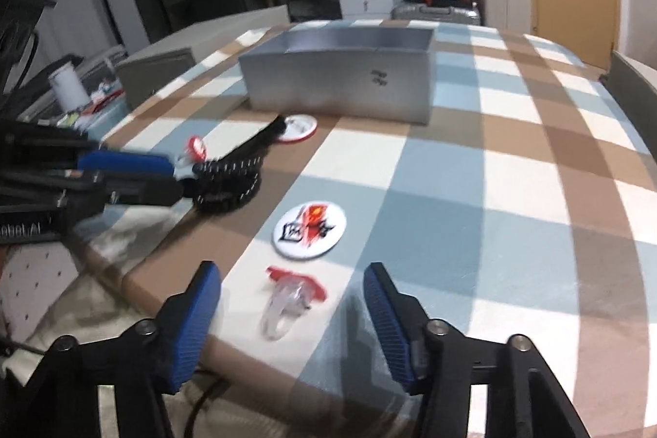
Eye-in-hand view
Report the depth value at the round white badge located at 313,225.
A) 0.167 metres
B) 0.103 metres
A
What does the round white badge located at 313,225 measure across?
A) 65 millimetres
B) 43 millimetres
B
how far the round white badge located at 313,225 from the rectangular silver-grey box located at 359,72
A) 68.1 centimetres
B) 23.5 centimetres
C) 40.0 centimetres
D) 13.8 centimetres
D
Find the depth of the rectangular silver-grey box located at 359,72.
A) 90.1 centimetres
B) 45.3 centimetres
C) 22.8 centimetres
C
